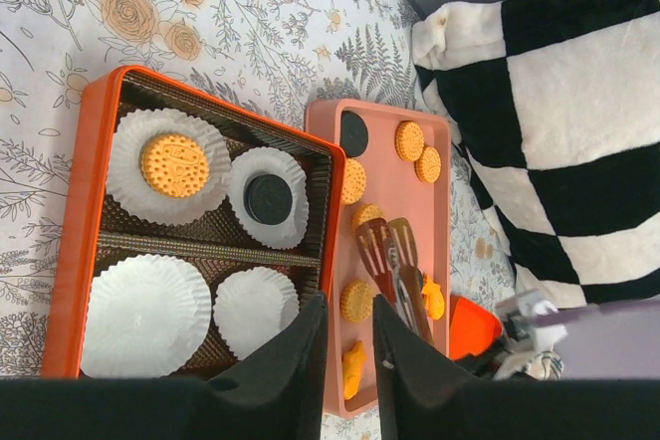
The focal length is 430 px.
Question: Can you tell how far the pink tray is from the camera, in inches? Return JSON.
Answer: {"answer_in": 21.1}

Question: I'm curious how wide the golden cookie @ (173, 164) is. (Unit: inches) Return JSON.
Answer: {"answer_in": 1.9}

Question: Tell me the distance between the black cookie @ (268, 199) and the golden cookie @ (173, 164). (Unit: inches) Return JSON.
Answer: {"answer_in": 3.5}

